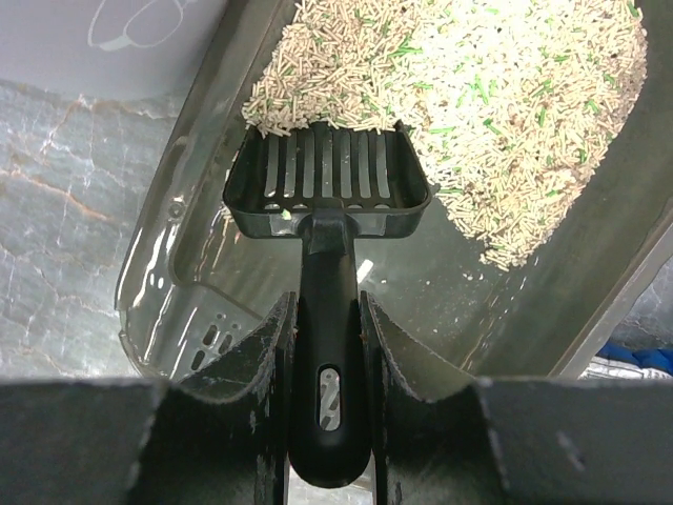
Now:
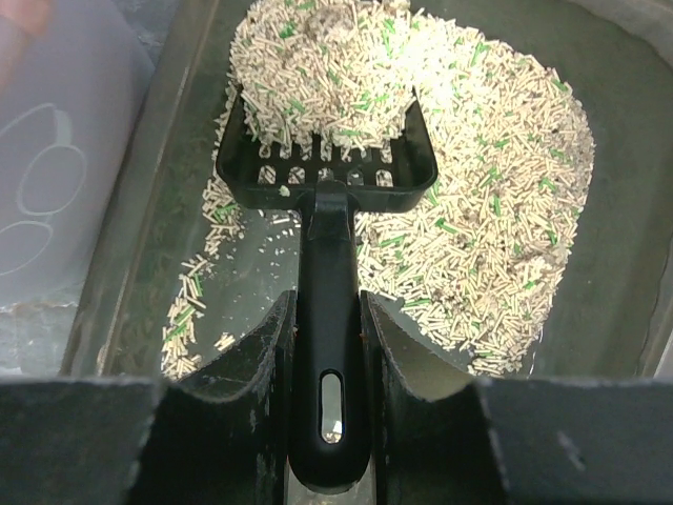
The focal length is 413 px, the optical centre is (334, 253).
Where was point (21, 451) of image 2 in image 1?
on the gripper
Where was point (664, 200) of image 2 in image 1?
out of view
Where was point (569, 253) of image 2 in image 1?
[593, 173]
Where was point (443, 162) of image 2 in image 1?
[502, 67]
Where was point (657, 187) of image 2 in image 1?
out of view
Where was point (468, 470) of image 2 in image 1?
on the gripper
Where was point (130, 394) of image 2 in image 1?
on the gripper
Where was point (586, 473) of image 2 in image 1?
on the gripper
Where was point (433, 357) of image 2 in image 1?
on the gripper
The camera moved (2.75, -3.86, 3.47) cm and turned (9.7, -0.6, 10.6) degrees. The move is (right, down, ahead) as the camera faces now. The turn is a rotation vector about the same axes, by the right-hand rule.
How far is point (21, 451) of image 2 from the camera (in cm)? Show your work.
In image 1: it moves with the camera, so can't triangulate
Estimated depth ≈ 3.0 cm
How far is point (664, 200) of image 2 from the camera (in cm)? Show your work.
In image 1: out of view, so can't triangulate
Estimated depth ≈ 24.3 cm
